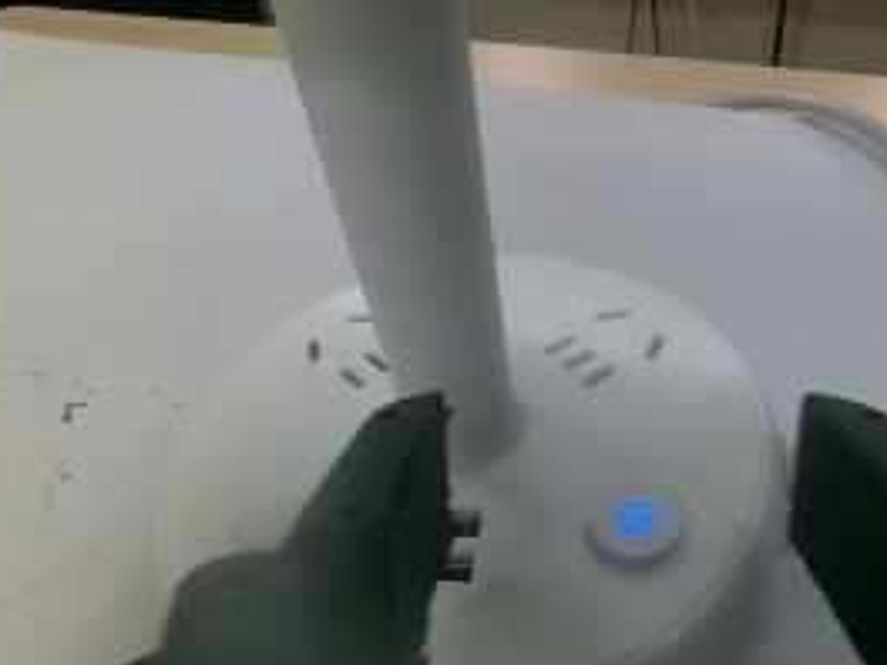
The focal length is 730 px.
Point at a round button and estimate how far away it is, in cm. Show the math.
Location: (640, 512)
Endpoints: (589, 525), (683, 525)
Size in pixels = 683 − 589 = 94 px
Real size ≈ 1.5 cm
Distance = focal length × real size / size in pixels = 730 × 1.5 / 94 = 11.6 cm
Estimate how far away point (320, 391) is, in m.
0.15
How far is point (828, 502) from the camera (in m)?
0.09
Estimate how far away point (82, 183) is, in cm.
29.0
